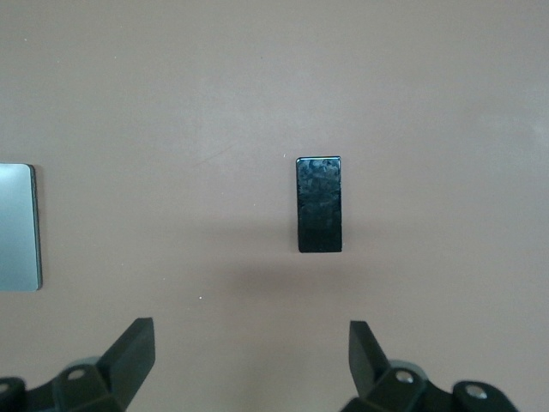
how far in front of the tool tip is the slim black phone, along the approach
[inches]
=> 15.0 inches
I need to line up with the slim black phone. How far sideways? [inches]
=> 3.4 inches to the right
